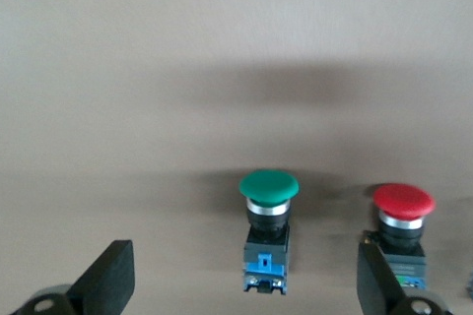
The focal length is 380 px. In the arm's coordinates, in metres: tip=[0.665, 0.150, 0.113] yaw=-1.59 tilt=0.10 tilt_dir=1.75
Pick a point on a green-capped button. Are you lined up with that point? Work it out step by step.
Green-capped button: at (268, 188)
Spot straight below the gripper: (269, 189)
Gap right in the image ≈ -0.001 m
Gap up in the image ≈ -0.001 m
Image right, in the arm's axes = (cos(yaw), sin(yaw)) = (cos(-1.59), sin(-1.59)) = (-0.019, -1.000)
Image up, in the arm's axes = (-sin(yaw), cos(yaw)) = (1.000, -0.019)
Move = gap right · image right + gap up · image up = -0.001 · (-0.019, -1.000) + (-0.001) · (1.000, -0.019) = (-0.001, 0.001) m
New position = tip + move = (0.665, 0.150) + (-0.001, 0.001) = (0.664, 0.151) m
Length of the move = √((-0.001)² + 0.001²) = 0.001 m
Lined up (within 0.02 m)? 0.001 < 0.02, so yes
